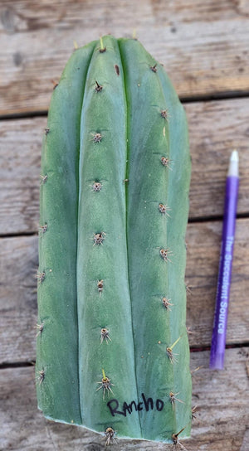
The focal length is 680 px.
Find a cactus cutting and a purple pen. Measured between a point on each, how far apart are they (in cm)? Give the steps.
Cactus cutting: at (113, 248), depth: about 38.0 cm
Purple pen: at (224, 266), depth: about 46.2 cm
Gap in the image plane: about 7.6 cm
Depth gap = 46.2 - 38.0 = 8.2 cm
Straight-line distance = sqrt(gap in the image plane^2 + depth gap^2) = sqrt(7.6^2 + 8.2^2) = 11.2 cm
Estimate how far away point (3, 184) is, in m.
0.491
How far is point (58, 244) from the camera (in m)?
0.399
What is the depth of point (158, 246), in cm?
38.6
